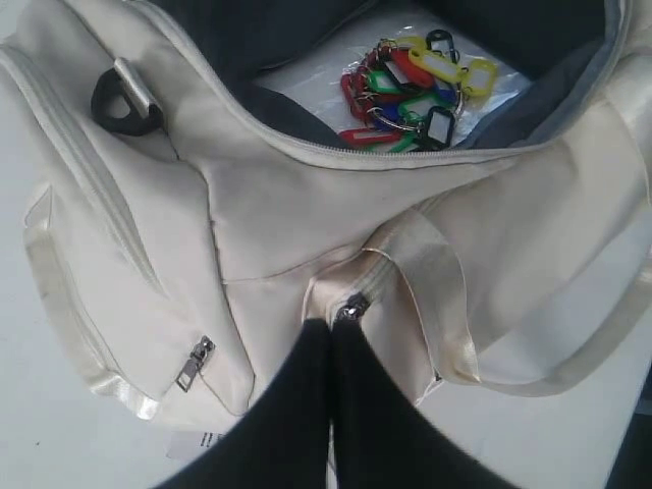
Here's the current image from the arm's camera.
Input: From where this photo was taken, how far away is pixel (425, 292)?
Output: 10.4 inches
Input: More than 23 inches between the camera and pixel (506, 87)?
Output: no
Input: Kindly provide the distance between pixel (360, 239) and pixel (385, 54).
Output: 8.7 inches
Input: Give the depth of pixel (385, 54) relative to the camera.
Output: 15.8 inches
